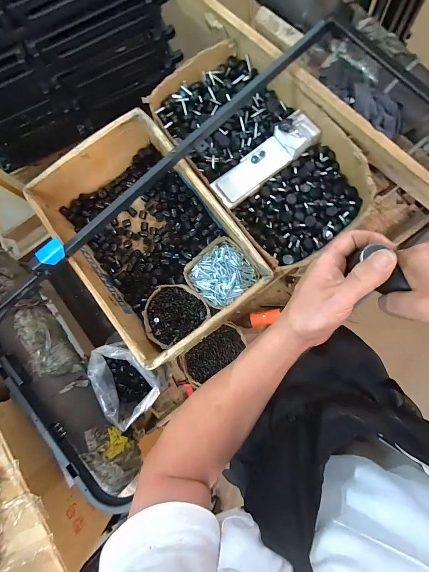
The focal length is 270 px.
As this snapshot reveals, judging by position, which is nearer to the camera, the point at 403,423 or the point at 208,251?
the point at 403,423

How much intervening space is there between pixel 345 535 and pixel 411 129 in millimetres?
777

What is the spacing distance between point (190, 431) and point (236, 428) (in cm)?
5.9

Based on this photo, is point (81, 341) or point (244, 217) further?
point (81, 341)

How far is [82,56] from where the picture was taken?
1083mm

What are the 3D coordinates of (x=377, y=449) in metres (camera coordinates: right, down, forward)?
(0.174, 0.175, 0.292)

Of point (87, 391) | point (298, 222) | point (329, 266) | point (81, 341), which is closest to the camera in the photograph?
point (329, 266)

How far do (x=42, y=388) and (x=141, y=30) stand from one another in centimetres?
142.3

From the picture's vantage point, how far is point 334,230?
2.284 feet

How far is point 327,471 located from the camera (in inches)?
10.66

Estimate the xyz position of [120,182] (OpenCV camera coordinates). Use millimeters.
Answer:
(-275, -302, 793)

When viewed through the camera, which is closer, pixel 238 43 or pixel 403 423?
pixel 403 423

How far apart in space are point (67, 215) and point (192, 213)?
1.152 ft

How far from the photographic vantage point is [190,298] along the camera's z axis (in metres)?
0.70

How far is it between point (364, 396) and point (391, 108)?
24.40 inches

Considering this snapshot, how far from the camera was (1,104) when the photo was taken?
144.0cm

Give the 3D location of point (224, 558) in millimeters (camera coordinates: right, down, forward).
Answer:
(9, 224, 225)

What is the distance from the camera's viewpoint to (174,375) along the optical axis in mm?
786

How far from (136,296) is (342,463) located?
23.49 inches

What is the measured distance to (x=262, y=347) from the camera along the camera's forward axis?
0.33 meters

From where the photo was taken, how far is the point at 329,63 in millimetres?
666

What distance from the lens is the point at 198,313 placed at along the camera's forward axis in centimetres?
69.3

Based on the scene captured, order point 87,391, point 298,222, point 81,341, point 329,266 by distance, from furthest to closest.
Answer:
point 81,341 > point 298,222 > point 87,391 > point 329,266
